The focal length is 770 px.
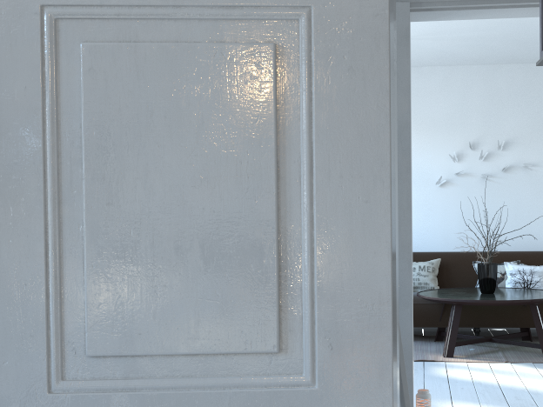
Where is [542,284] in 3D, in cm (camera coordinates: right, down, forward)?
(265, 79, 733)

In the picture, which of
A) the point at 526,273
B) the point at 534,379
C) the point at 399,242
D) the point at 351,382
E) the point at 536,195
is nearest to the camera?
the point at 351,382

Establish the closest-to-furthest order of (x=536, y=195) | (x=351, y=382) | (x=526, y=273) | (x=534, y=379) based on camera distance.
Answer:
(x=351, y=382) → (x=534, y=379) → (x=526, y=273) → (x=536, y=195)

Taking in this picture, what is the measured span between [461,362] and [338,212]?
17.3 ft

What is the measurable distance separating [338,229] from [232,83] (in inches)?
11.1

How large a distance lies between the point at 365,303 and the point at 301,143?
27cm

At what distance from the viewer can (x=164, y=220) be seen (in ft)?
4.04

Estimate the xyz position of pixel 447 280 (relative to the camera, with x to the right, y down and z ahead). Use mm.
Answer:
(1813, 791, 7800)

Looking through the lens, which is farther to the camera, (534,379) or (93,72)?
(534,379)

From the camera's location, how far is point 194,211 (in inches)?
48.5

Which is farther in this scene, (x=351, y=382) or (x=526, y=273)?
(x=526, y=273)

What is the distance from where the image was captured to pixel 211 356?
1.23 meters

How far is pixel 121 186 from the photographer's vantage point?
1237 millimetres

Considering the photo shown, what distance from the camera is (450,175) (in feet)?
26.6

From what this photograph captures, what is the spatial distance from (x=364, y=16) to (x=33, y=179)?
1.90 ft

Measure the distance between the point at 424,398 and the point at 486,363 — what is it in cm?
194

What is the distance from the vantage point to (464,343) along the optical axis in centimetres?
649

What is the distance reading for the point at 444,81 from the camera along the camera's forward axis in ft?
26.8

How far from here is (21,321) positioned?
124 cm

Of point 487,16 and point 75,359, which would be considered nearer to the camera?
point 75,359

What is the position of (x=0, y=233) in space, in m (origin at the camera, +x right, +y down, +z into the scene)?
(-0.42, 0.05, 1.24)

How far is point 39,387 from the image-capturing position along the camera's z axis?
123cm

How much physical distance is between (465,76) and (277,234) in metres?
7.32
